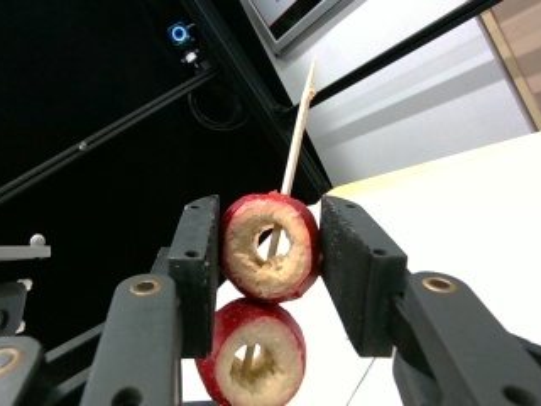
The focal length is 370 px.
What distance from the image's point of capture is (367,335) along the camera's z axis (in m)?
0.08

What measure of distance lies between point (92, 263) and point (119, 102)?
22.86 inches

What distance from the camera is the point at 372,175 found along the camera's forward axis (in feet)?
5.92

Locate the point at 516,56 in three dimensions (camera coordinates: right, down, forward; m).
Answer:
(0.813, -0.486, 1.286)

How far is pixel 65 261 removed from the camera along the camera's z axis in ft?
3.74

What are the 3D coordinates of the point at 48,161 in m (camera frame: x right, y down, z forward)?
(-0.702, -0.131, 1.099)

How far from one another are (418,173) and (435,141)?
44.41 inches

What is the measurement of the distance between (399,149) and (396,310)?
1689 mm

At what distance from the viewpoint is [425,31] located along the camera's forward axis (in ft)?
3.47

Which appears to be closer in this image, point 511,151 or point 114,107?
point 511,151

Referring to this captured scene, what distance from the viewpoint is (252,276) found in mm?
97

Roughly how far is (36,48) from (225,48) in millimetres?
670

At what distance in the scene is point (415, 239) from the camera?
365mm

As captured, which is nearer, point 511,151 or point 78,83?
point 511,151

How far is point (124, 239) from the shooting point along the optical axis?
4.156 ft

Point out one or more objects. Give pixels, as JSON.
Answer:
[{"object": "wooden skewer", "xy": [293, 141]}]

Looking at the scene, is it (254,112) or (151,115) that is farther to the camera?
(254,112)

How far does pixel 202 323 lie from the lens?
0.07 metres
